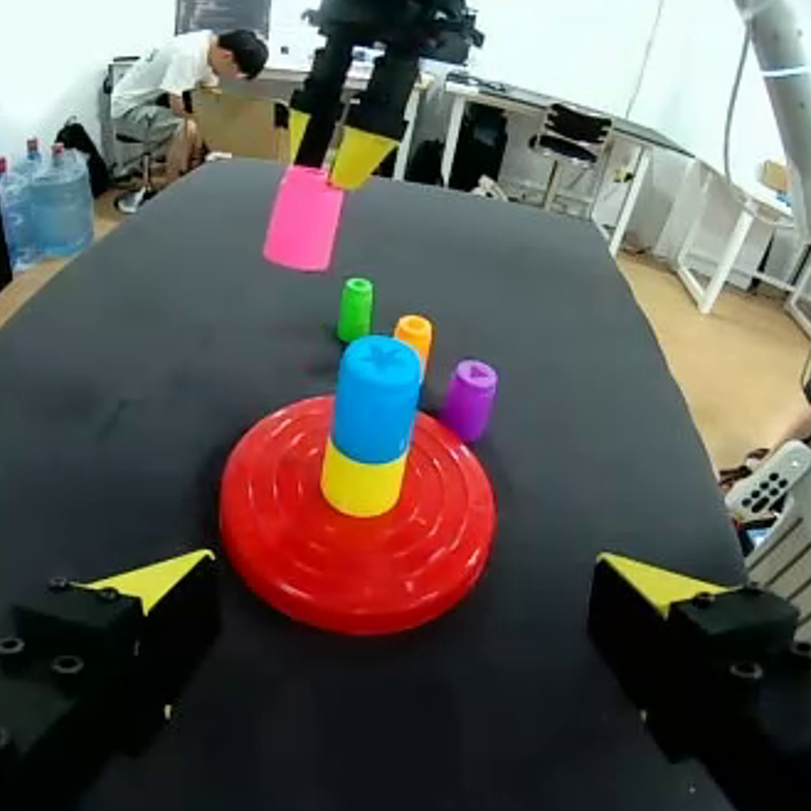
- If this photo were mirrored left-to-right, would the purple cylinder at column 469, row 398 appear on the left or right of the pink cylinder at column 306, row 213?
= left
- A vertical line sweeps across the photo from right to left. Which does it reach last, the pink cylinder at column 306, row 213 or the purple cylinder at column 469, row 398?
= the pink cylinder
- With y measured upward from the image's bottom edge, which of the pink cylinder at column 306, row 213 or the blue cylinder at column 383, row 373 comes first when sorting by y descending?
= the pink cylinder
